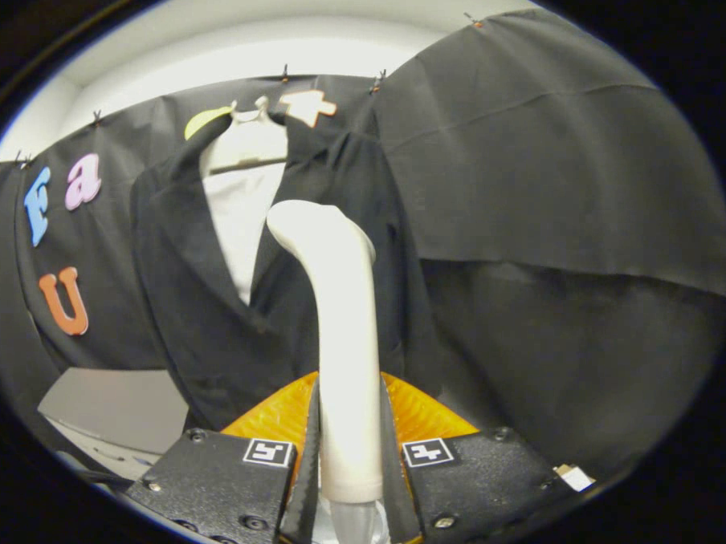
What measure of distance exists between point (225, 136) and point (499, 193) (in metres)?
0.52

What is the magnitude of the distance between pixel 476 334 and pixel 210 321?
604mm

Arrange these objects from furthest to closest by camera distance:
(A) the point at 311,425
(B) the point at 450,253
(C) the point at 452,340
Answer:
(C) the point at 452,340 > (B) the point at 450,253 > (A) the point at 311,425

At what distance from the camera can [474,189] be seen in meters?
0.52

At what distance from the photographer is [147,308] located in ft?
0.90

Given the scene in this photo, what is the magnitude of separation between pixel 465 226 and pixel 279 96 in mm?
813

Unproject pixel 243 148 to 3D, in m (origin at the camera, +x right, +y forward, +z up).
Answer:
(-0.170, 0.303, 0.206)

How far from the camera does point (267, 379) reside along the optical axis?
1.015 feet

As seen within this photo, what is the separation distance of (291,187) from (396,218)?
0.15 m

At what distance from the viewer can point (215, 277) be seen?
26.5 cm

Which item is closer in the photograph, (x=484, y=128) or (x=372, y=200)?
(x=372, y=200)

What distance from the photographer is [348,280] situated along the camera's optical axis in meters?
0.13

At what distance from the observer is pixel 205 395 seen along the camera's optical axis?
0.28 meters

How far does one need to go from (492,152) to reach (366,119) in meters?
0.63

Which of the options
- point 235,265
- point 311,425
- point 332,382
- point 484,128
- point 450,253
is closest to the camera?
point 311,425

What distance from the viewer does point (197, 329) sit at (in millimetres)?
277

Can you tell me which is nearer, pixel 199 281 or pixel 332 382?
pixel 332 382

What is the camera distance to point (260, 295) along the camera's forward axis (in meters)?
0.31

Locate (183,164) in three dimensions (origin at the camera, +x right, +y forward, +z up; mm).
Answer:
(-239, 254, 167)

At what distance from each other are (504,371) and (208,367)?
2.083 ft

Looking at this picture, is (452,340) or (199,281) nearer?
(199,281)

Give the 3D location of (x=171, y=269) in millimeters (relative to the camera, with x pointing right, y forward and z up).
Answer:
(-239, 258, 4)

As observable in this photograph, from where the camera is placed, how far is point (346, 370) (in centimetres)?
11.0
